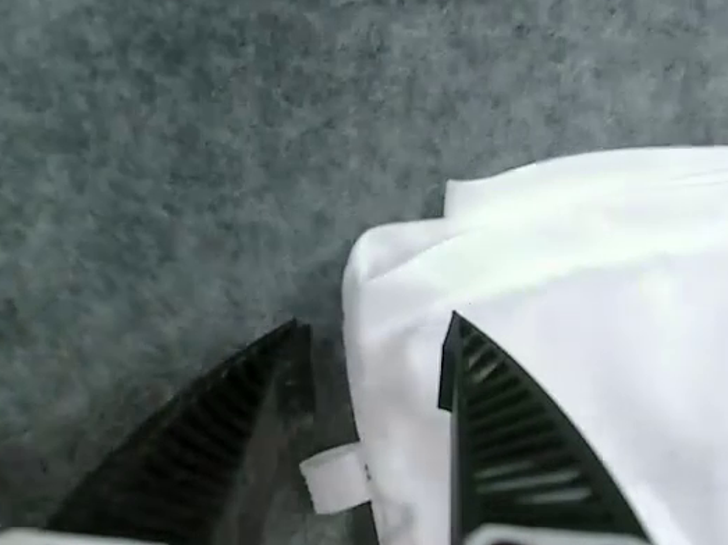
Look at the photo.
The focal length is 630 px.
Measured from the camera, the spot at <524, 259> sits behind the spot at <39, 142> by 0.03 m.
The camera sees the spot at <171, 408> at a depth of 0.10 m.
The vector from the spot at <524, 259> to the spot at <479, 96> has a length of 0.04 m.
